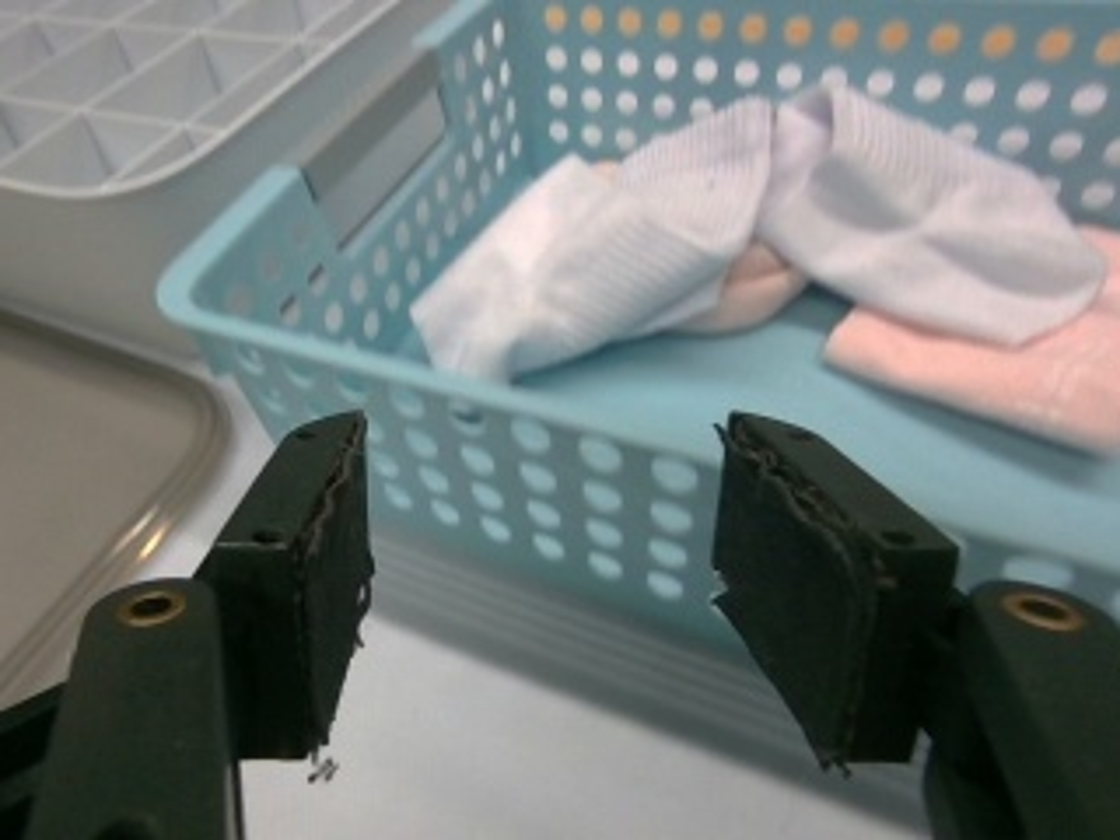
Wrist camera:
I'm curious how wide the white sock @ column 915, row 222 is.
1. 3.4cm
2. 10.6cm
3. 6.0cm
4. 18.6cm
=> 3. 6.0cm
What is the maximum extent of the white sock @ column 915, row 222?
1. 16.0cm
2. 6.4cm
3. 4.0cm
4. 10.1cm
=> 4. 10.1cm
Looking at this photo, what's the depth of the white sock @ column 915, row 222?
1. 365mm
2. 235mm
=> 2. 235mm
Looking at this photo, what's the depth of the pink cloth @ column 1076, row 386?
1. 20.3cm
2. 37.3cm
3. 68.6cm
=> 1. 20.3cm
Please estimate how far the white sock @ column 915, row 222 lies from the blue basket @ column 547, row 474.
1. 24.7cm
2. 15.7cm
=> 2. 15.7cm
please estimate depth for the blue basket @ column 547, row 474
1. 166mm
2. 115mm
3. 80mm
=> 1. 166mm
